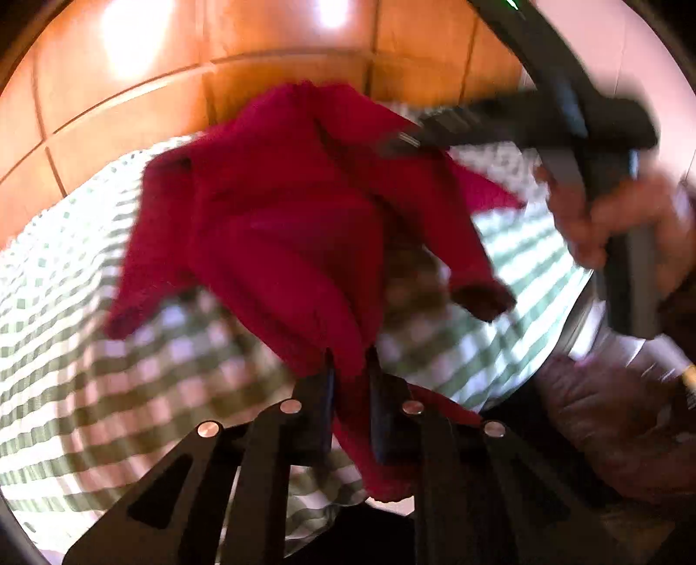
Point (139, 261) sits 15.7 cm from the camera.
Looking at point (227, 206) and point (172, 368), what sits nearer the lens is point (172, 368).
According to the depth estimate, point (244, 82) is 39.8 cm from the camera.
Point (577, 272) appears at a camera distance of 22.9 cm.
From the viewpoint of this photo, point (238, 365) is 13.4 cm away.
